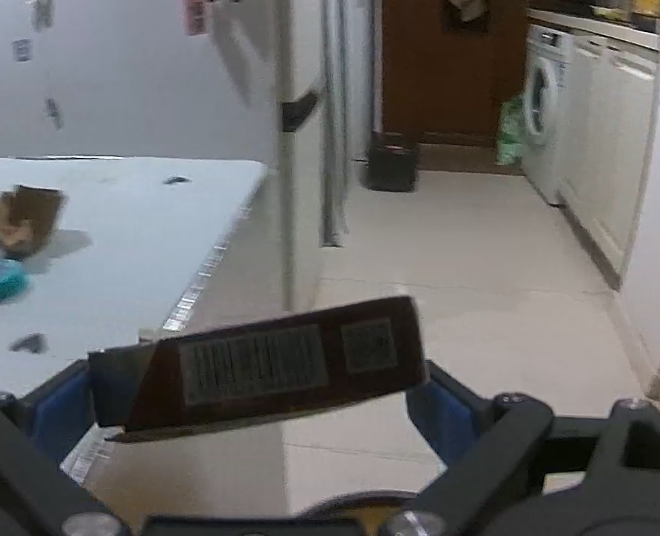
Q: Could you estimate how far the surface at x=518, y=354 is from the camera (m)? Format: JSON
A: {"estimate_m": 1.562}
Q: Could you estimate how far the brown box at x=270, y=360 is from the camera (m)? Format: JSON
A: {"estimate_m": 0.119}
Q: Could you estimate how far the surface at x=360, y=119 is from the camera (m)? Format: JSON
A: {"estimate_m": 2.872}
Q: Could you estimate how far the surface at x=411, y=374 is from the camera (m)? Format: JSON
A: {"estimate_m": 0.120}
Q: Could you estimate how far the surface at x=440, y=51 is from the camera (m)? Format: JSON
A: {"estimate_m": 3.008}
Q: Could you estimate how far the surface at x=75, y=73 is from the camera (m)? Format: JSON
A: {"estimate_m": 1.203}
